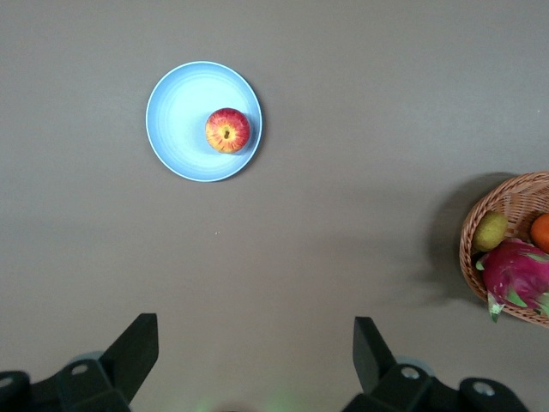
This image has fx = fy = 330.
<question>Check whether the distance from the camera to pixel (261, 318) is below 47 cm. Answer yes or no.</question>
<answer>No</answer>
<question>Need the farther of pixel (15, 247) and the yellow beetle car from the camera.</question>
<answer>The camera can't see the yellow beetle car from here.</answer>
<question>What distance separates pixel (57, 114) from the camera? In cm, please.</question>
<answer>59.3 cm</answer>
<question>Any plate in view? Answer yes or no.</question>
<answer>Yes</answer>
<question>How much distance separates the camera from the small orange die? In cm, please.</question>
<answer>There isn't a small orange die in this view.</answer>
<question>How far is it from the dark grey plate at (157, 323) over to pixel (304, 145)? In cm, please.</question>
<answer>I can't spot any dark grey plate.</answer>
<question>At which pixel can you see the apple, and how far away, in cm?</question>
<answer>(227, 130), 52.3 cm</answer>
